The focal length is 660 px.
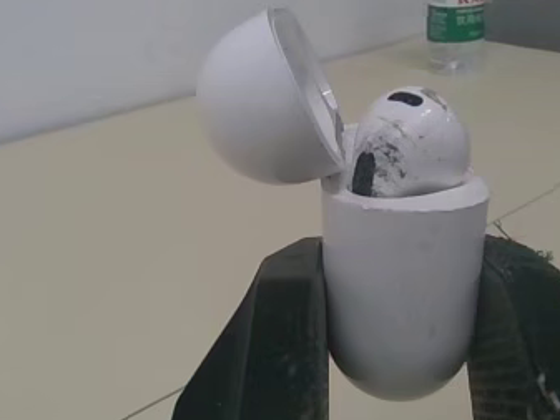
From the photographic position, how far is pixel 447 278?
0.076 meters

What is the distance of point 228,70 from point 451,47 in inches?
27.50

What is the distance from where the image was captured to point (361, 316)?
79 millimetres

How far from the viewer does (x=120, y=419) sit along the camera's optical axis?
280 millimetres

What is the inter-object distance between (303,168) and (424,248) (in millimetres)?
17

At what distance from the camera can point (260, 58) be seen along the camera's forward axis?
2.84 inches

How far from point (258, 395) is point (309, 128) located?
0.095 ft

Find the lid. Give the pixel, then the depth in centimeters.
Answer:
(261,97), 7.2 centimeters

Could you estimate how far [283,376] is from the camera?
0.065 metres

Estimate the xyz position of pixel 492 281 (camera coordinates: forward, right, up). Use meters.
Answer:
(0.077, 0.026, -0.009)

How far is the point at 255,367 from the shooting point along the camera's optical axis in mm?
67

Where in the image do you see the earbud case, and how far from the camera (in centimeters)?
(404, 288), 7.6 centimeters

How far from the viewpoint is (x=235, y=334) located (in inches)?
2.86

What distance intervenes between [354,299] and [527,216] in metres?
0.361

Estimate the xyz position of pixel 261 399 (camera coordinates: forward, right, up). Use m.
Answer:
(0.064, -0.002, -0.018)

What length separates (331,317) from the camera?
0.083m
